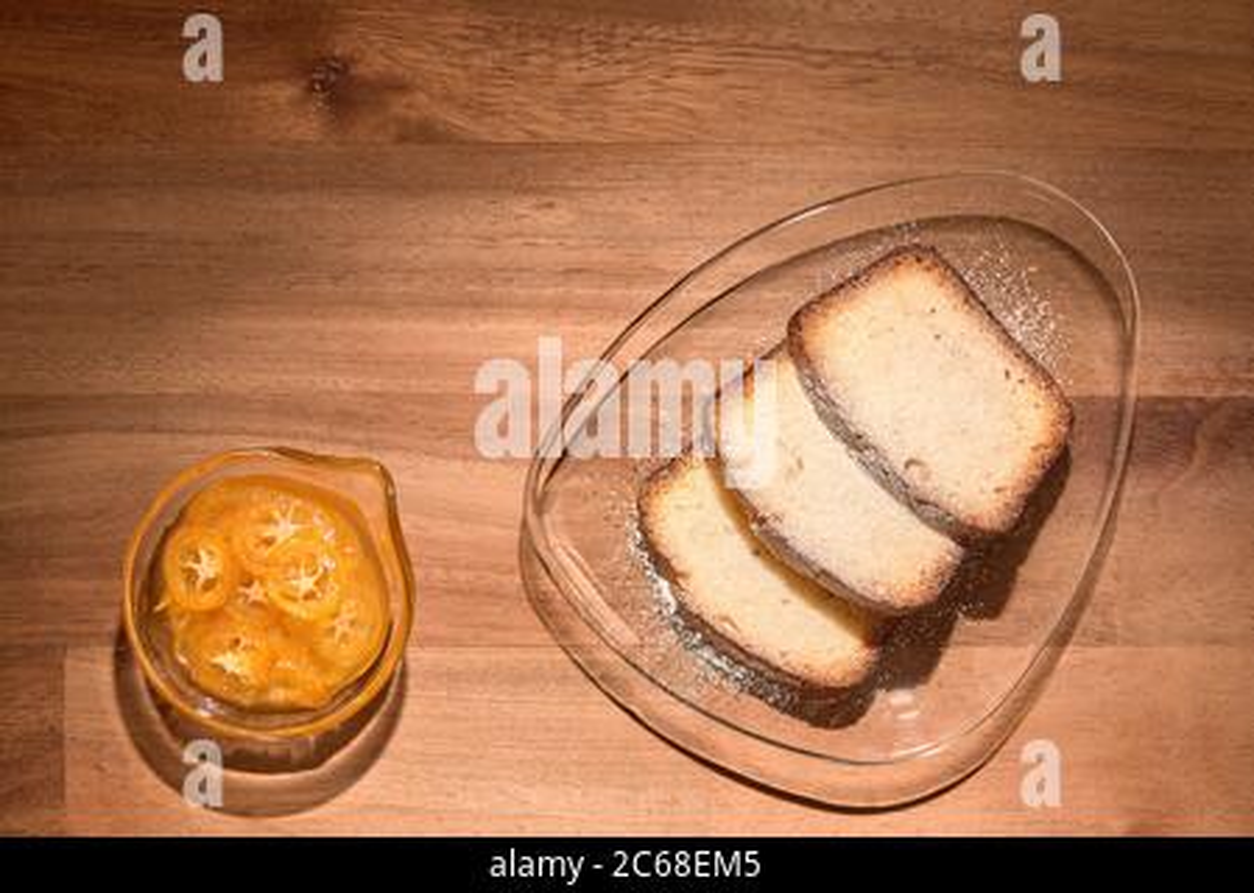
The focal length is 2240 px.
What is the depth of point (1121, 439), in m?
0.818
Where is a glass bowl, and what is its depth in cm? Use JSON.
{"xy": [928, 648], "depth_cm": 81.7}
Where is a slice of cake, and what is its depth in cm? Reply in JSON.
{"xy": [931, 392], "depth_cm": 79.7}
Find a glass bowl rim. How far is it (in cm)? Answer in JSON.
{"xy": [381, 662], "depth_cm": 78.2}
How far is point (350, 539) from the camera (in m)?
0.782
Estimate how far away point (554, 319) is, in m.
0.817
